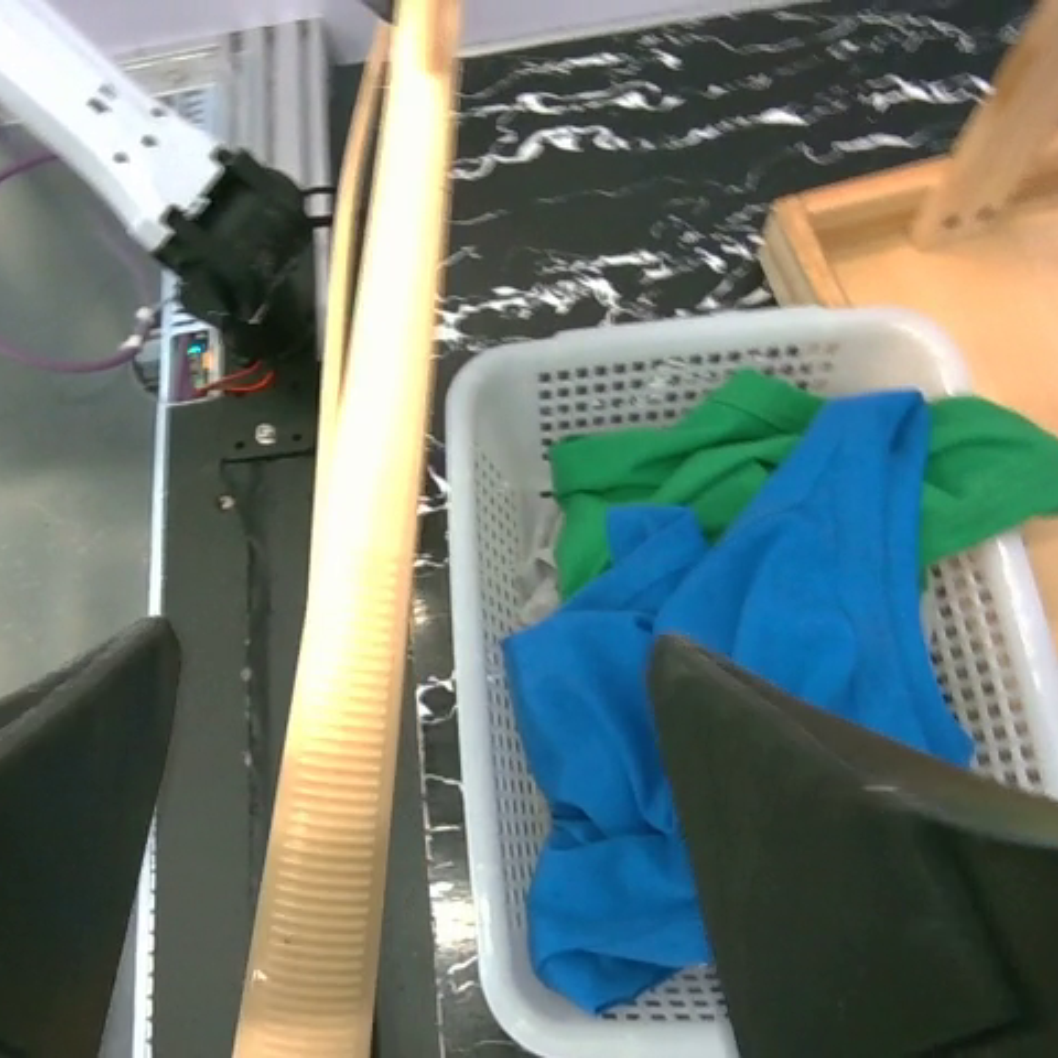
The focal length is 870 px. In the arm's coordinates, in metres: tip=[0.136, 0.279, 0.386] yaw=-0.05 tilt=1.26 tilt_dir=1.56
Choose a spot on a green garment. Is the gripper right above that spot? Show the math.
Green garment: at (997, 472)
Where the gripper would land: (406, 650)
Offset right in the picture ≈ 0.243 m
Offset up in the picture ≈ 0.139 m
Picture right, in the arm's axes = (cos(yaw), sin(yaw)) = (cos(-0.05), sin(-0.05)) = (0.999, -0.050)
Picture up, in the arm's axes = (-sin(yaw), cos(yaw)) = (0.050, 0.999)
Move = offset right × picture right + offset up × picture up = 0.243 × (0.999, -0.050) + 0.139 × (0.050, 0.999) = (0.250, 0.127) m
New position = tip + move = (0.136, 0.279) + (0.250, 0.127) = (0.386, 0.406) m
Distance to move = √(0.250² + 0.127²) = 0.280 m
Lined up (within 0.02 m)? 0.280 ≥ 0.02, so no
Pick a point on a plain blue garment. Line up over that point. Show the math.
Plain blue garment: at (807, 589)
Where the gripper would land: (406, 650)
Offset right in the picture ≈ 0.148 m
Offset up in the picture ≈ 0.086 m
Picture right, in the arm's axes = (cos(yaw), sin(yaw)) = (cos(-0.05), sin(-0.05)) = (0.999, -0.050)
Picture up, in the arm's axes = (-sin(yaw), cos(yaw)) = (0.050, 0.999)
Move = offset right × picture right + offset up × picture up = 0.148 × (0.999, -0.050) + 0.086 × (0.050, 0.999) = (0.152, 0.079) m
New position = tip + move = (0.136, 0.279) + (0.152, 0.079) = (0.288, 0.358) m
Distance to move = √(0.152² + 0.079²) = 0.171 m
Lined up before moving (within 0.02 m)? 0.171 ≥ 0.02, so no
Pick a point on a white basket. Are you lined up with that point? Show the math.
White basket: at (527, 395)
Where the gripper would land: (406, 650)
Offset right in the picture ≈ 0.030 m
Offset up in the picture ≈ 0.221 m
Picture right, in the arm's axes = (cos(yaw), sin(yaw)) = (cos(-0.05), sin(-0.05)) = (0.999, -0.050)
Picture up, in the arm's axes = (-sin(yaw), cos(yaw)) = (0.050, 0.999)
Move = offset right × picture right + offset up × picture up = 0.030 × (0.999, -0.050) + 0.221 × (0.050, 0.999) = (0.041, 0.219) m
New position = tip + move = (0.136, 0.279) + (0.041, 0.219) = (0.177, 0.498) m
Distance to move = √(0.041² + 0.219²) = 0.223 m
Lined up (within 0.02 m)? 0.223 ≥ 0.02, so no
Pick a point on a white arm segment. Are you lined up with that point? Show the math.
White arm segment: at (131, 148)
Where the gripper would land: (406, 650)
Offset right in the picture ≈ -0.175 m
Offset up in the picture ≈ 0.333 m
Picture right, in the arm's axes = (cos(yaw), sin(yaw)) = (cos(-0.05), sin(-0.05)) = (0.999, -0.050)
Picture up, in the arm's axes = (-sin(yaw), cos(yaw)) = (0.050, 0.999)
Move = offset right × picture right + offset up × picture up = -0.175 × (0.999, -0.050) + 0.333 × (0.050, 0.999) = (-0.158, 0.341) m
New position = tip + move = (0.136, 0.279) + (-0.158, 0.341) = (-0.022, 0.620) m
Distance to move = √((-0.158)² + 0.341²) = 0.376 m
Lined up (within 0.02 m)? 0.376 ≥ 0.02, so no
